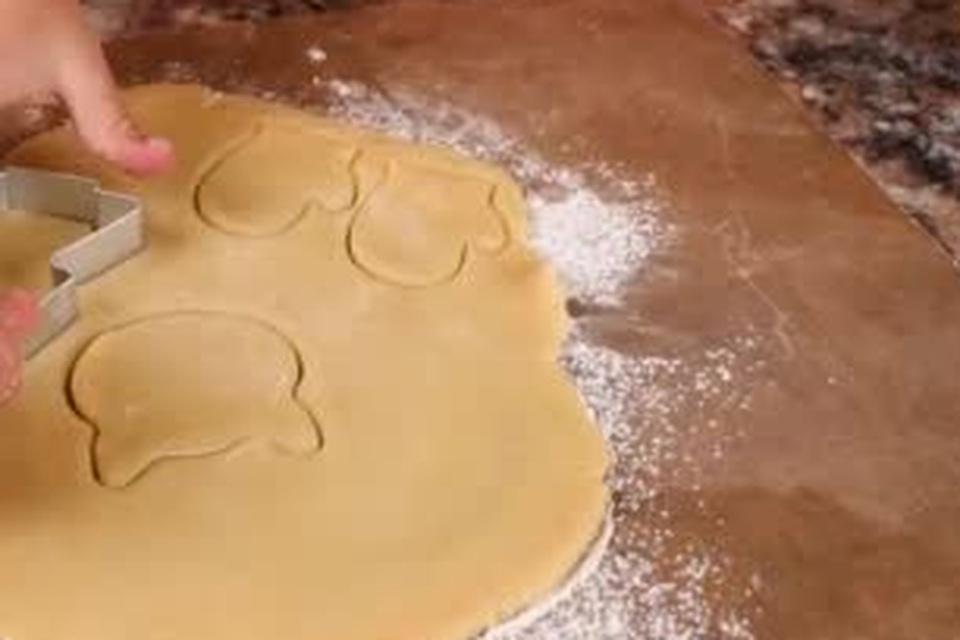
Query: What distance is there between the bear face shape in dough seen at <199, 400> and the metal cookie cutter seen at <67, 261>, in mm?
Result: Approx. 57 millimetres
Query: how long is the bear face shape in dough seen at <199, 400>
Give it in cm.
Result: Approx. 6.1 centimetres
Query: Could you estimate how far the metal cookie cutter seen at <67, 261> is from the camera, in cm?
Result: Approx. 55.0 centimetres
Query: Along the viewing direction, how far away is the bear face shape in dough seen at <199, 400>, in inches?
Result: Approx. 20.7 inches
